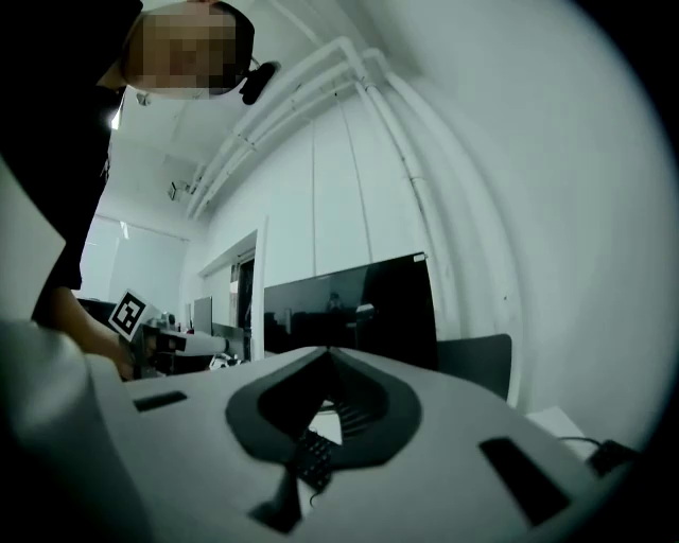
The picture puts the spot at (479, 292) at a depth of forty centimetres.
In camera coordinates, the spot at (459, 147) has a depth of forty-two centimetres.
From the lens, the spot at (198, 229) is about two hundred thirty centimetres away.
The range from the camera to the spot at (474, 213) is thirty-nine centimetres.
